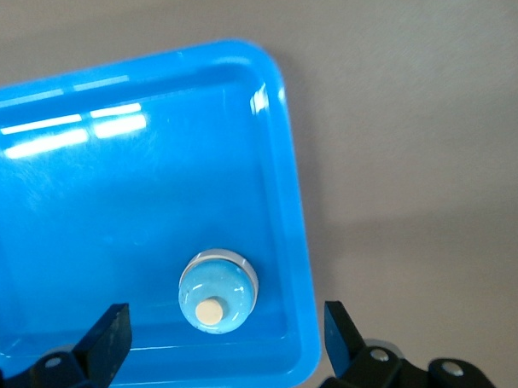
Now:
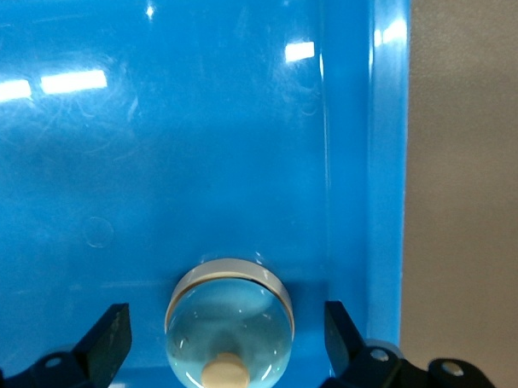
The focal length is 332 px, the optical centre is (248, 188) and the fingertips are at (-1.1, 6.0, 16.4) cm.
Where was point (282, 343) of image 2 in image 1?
[244, 297]
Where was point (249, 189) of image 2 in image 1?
[224, 205]
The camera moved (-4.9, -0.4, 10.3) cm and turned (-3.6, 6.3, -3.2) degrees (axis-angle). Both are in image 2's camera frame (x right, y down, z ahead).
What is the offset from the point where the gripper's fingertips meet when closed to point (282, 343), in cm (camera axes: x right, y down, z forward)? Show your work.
Match in image 1: (244, 297)
Lens distortion: small
With the camera's turn undone = (244, 297) rotated by (3.6, -6.3, 3.2) degrees = (202, 274)
Disparity in x = 202 - 282 = -80 px
Pixels from centre = 202 - 248 = -46 px
Depth = (focal length * move right - pixels from centre * move ahead) / disparity = (332 * (-4.9) - (-46) * 10.3) / (-80) = (-1626.8 - (-473.8)) / (-80) = -1153 / (-80) = 14.4 cm
Right of the camera = (x - centre x) * depth / focal length = (282 - 248) * 14.4 / 332 = 1.5 cm
Down from the camera = (y - centre y) * depth / focal length = (343 - 188) * 14.4 / 332 = 6.7 cm
Offset = (right, down, depth) - fingertips = (1.5, 6.7, 14.4) - (-1.1, 6.0, 16.4) = (2.6, 0.7, -2.0) cm
Between the fingers? maybe
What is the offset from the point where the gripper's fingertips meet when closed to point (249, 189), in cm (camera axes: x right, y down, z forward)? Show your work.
Match in image 1: (224, 205)
Lens distortion: small
With the camera's turn undone = (224, 205) rotated by (3.6, -6.3, 3.2) degrees = (187, 182)
Disparity in x = 187 - 249 = -62 px
Pixels from centre = 187 - 248 = -61 px
Depth = (focal length * move right - pixels from centre * move ahead) / disparity = (332 * (-4.9) - (-61) * 10.3) / (-62) = (-1626.8 - (-628.3)) / (-62) = -998.5 / (-62) = 16.1 cm
Right of the camera = (x - centre x) * depth / focal length = (249 - 248) * 16.1 / 332 = 0.0 cm
Down from the camera = (y - centre y) * depth / focal length = (189 - 188) * 16.1 / 332 = 0.0 cm
Offset = (right, down, depth) - fingertips = (0.0, 0.0, 16.1) - (-1.1, 6.0, 16.4) = (1.1, -6.0, -0.3) cm
Between the fingers? no
